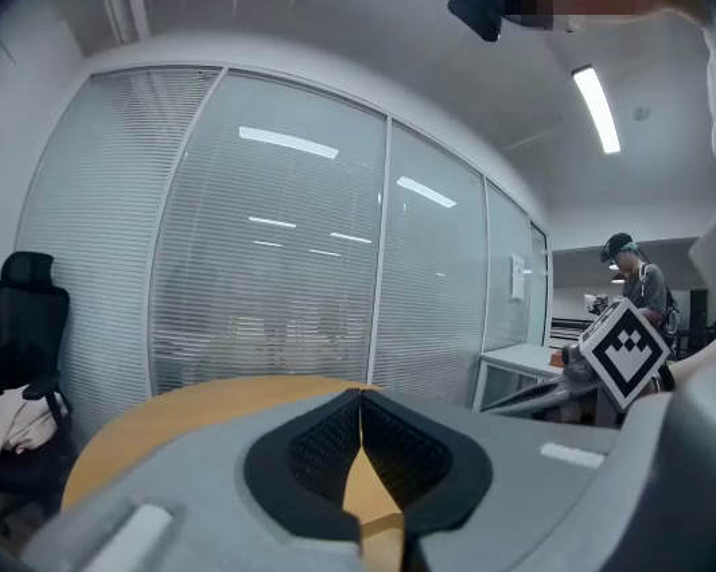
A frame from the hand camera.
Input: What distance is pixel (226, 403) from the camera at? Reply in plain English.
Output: The distance from the camera to pixel (226, 403) is 21.0 inches.
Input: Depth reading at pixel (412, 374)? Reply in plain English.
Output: The camera sees pixel (412, 374) at a depth of 48.0 inches.
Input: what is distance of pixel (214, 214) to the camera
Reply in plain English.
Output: The camera depth at pixel (214, 214) is 31.5 inches.
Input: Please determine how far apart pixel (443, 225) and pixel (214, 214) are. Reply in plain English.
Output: The actual distance between pixel (443, 225) and pixel (214, 214) is close to 55.9 inches.
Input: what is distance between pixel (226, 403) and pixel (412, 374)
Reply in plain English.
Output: The estimated distance from pixel (412, 374) to pixel (226, 403) is 41.5 inches.
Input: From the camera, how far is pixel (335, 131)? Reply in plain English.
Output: The camera sees pixel (335, 131) at a depth of 42.0 inches.
